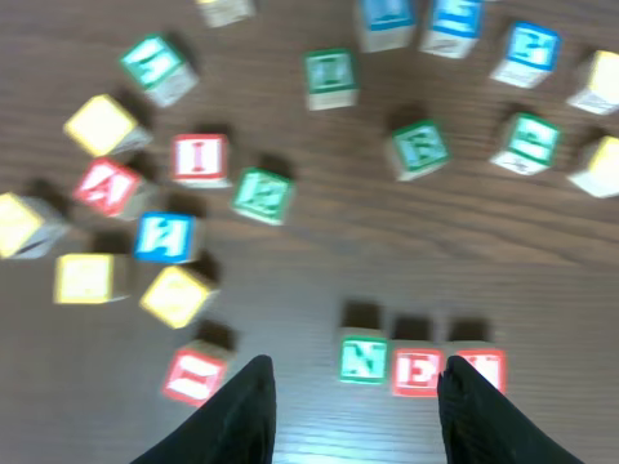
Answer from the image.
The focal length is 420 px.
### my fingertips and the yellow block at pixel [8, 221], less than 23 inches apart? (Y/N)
Y

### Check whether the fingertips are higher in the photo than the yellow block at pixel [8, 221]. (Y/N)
N.

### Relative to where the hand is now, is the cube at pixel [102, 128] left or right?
left

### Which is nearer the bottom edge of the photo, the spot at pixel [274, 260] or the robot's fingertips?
The robot's fingertips are closer to the bottom edge than the spot at pixel [274, 260].

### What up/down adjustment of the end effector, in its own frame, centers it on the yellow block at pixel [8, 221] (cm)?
You'd move 3.4 centimetres down.

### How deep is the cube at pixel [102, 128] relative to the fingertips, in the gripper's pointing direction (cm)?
That'd be 19.6 centimetres.

